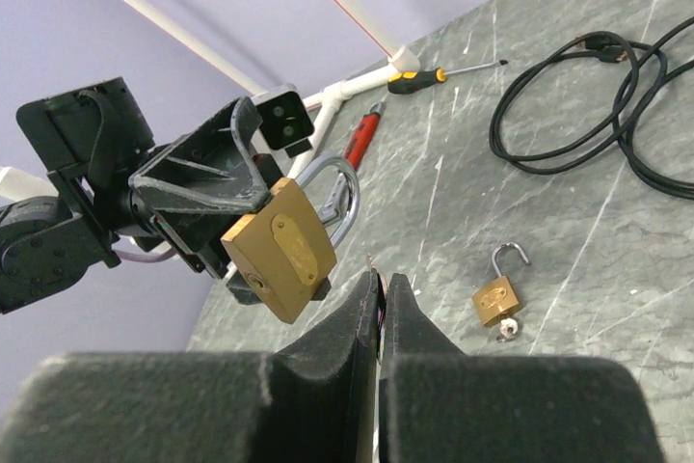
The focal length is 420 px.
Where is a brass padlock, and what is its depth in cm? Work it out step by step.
Pixel: (279, 248)
Endpoints: (250, 286), (318, 218)
Size in pixels = sqrt((318 - 250)^2 + (286 - 218)^2) = 96 px
True size: about 5.2 cm
Distance from the camera = focal length * true size / size in pixels = 420 * 5.2 / 96 = 22.8 cm
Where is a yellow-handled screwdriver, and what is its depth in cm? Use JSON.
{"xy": [407, 82], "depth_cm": 60.5}
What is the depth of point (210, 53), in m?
0.786
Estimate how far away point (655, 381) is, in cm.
26.0
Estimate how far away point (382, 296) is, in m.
0.120
